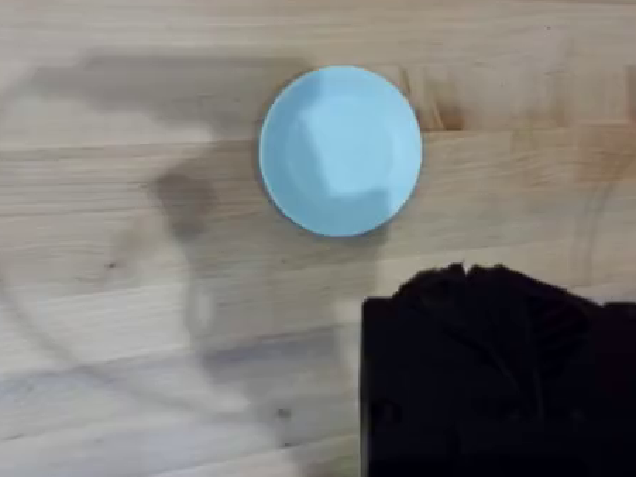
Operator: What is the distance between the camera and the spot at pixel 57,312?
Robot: 33.5 cm
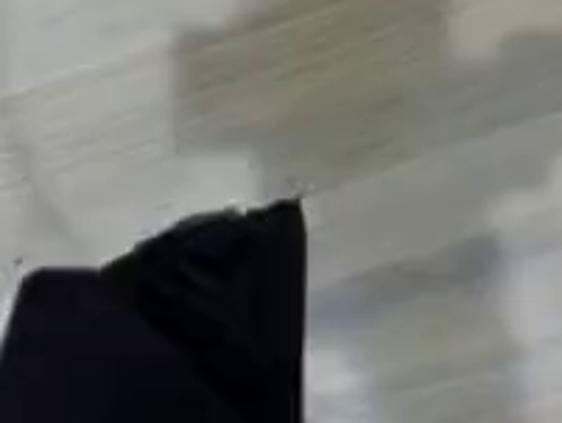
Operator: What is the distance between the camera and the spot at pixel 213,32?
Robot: 47.3 cm
